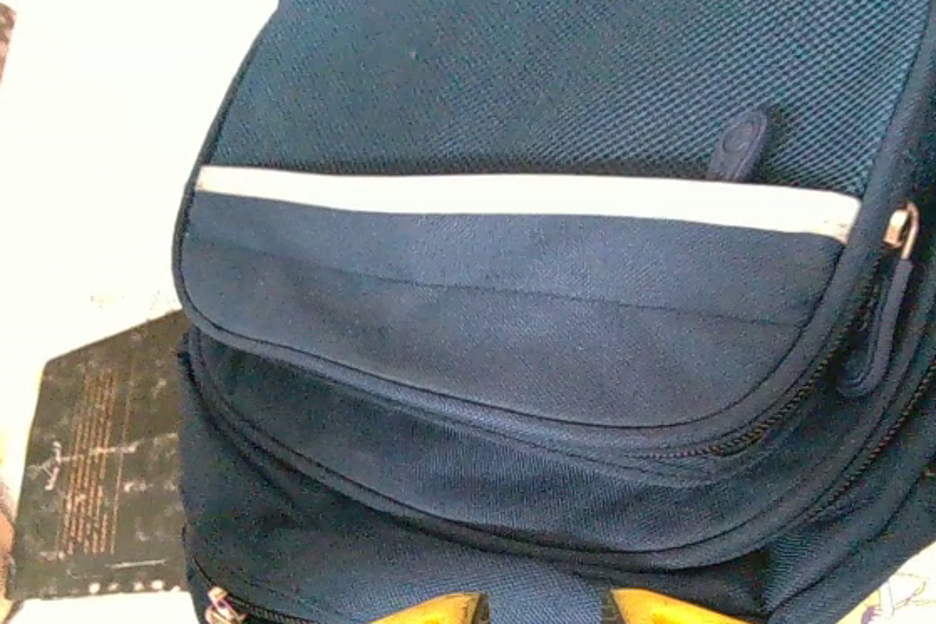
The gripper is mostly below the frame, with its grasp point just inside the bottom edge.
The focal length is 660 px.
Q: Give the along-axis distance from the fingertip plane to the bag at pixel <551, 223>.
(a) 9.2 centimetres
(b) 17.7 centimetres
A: a
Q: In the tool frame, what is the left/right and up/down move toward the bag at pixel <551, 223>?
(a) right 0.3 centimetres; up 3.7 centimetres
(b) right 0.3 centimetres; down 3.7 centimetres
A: a
